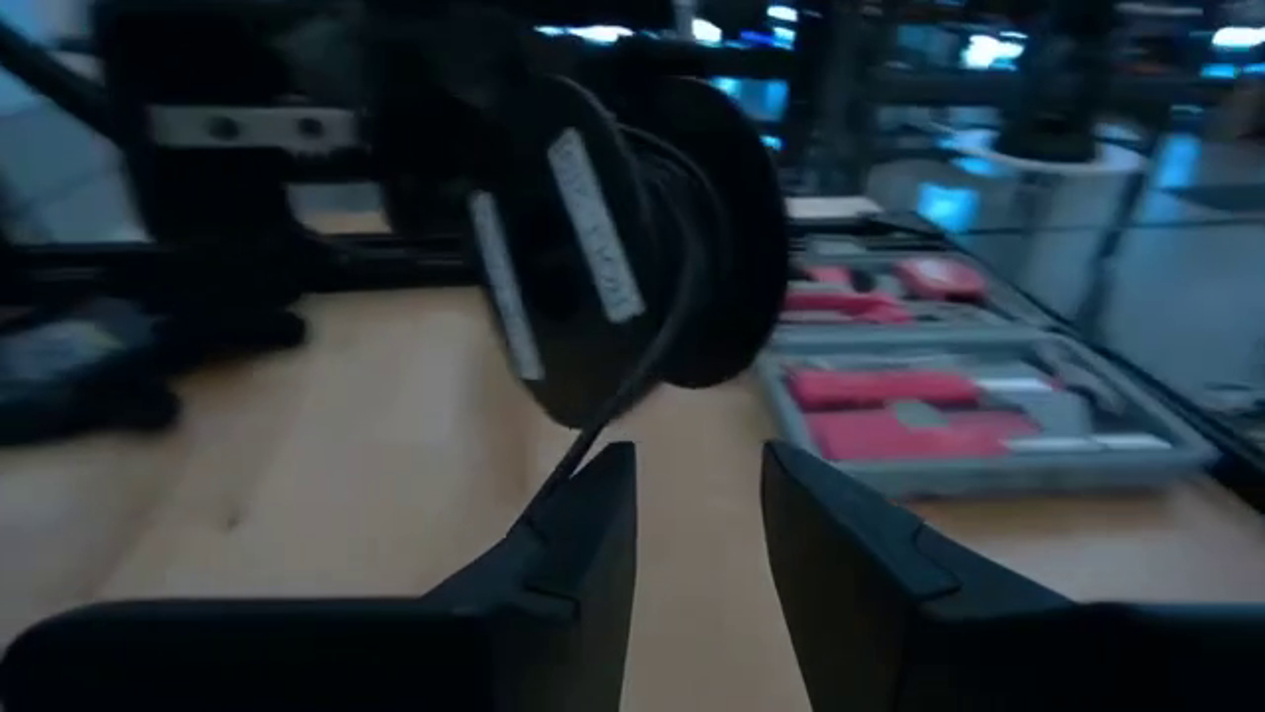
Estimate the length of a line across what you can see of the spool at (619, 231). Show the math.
Physical size ≈ 6.3 cm
Edges: (482, 275), (776, 183)
Size in pixels = √((776 − 482)² + (275 − 183)²) = 308 px
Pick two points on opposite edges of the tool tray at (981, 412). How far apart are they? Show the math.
Physical size ≈ 20.5 cm
Edges: (773, 412), (1169, 412)
Size in pixels = 1169 − 773 = 396 px
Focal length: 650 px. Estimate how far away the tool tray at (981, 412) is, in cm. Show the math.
Distance = focal length × physical size / size in pixels = 650 × 20.5 / 396 = 33.6 cm
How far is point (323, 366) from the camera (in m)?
0.404
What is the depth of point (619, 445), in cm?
10.3
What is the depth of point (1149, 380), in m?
0.369
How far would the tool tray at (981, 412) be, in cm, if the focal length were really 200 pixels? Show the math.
Distance = focal length × physical size / size in pixels = 200 × 20.5 / 396 = 10.4 cm
